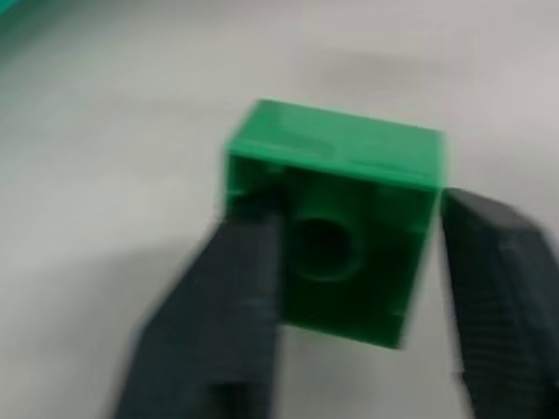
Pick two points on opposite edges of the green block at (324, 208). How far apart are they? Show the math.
Physical size: about 3.5 cm
Edges: (298, 324), (347, 114)
Apparent size = sqrt((347 - 298)^2 + (324 - 114)^2) = 216 px
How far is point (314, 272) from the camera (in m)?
0.09
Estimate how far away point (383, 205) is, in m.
0.09
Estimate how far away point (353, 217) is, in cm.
9.0
